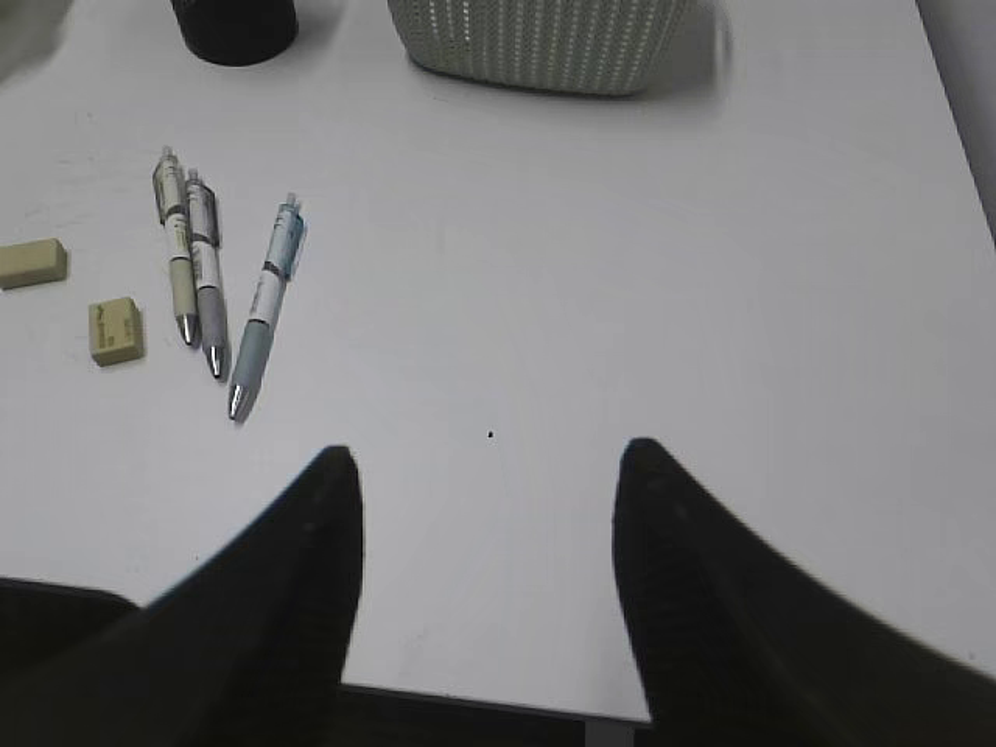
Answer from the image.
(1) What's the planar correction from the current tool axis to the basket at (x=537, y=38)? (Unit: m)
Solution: right: 0.033 metres, then up: 0.051 metres
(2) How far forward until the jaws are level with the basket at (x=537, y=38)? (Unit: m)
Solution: 0.388 metres
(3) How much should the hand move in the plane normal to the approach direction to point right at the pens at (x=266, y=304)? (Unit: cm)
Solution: left: 11.0 centimetres, then down: 6.8 centimetres
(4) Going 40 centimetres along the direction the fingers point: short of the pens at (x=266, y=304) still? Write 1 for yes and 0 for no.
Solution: 0
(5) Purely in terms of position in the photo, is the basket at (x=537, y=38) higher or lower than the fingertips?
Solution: higher
